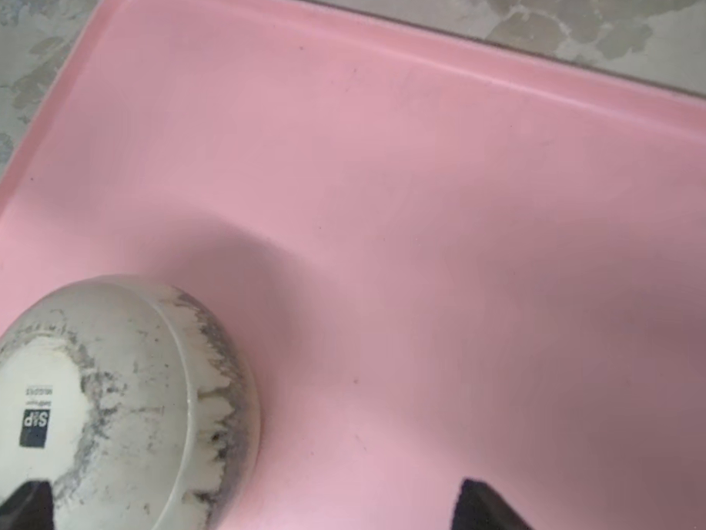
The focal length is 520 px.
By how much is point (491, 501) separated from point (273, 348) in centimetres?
14.9

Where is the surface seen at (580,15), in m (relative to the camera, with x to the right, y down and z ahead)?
(0.096, -0.102, 0.242)

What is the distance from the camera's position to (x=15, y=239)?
277mm

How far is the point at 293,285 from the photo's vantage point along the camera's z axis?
0.24m

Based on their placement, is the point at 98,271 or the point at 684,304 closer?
the point at 684,304

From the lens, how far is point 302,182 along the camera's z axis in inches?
9.74

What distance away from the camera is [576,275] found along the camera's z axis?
0.22m

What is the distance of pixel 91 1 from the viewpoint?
314 millimetres

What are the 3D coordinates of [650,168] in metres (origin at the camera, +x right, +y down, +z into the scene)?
(0.109, -0.035, 0.219)

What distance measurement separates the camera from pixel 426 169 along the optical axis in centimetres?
23.7

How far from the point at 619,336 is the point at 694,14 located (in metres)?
0.13

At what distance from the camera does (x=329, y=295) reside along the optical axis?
0.23m

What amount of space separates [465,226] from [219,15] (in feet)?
0.59

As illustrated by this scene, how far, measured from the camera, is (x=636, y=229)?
0.706ft

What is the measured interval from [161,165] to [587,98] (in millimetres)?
201

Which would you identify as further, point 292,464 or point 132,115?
point 132,115

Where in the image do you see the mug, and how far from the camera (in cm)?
(115,431), 14.3 cm

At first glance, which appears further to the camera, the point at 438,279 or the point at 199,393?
the point at 438,279
